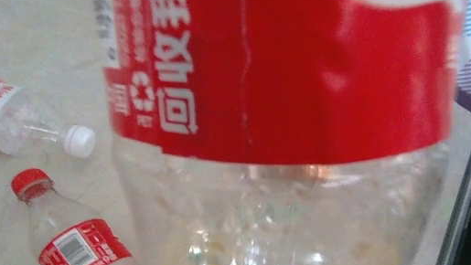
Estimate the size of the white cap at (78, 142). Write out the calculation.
Physical size ~ 3.3 cm
Opposite edges: (75, 156), (84, 126)
Size in the image = sqrt((84 - 75)**2 + (156 - 126)**2) = 31 px
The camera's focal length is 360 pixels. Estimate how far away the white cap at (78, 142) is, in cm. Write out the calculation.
Depth = focal length * physical size / size in the image = 360 * 3.3 / 31 = 38.3 cm
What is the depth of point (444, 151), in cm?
58.0
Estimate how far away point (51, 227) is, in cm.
30.5
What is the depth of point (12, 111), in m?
0.336
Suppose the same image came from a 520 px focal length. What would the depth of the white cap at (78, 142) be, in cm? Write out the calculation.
Depth = focal length * physical size / size in the image = 520 * 3.3 / 31 = 55.4 cm
